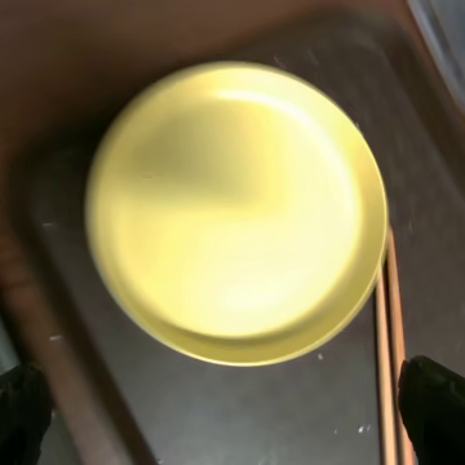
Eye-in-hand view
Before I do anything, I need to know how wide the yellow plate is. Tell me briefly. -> Around 194mm, I'd say.
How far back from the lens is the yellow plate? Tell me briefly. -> It's about 273mm away.
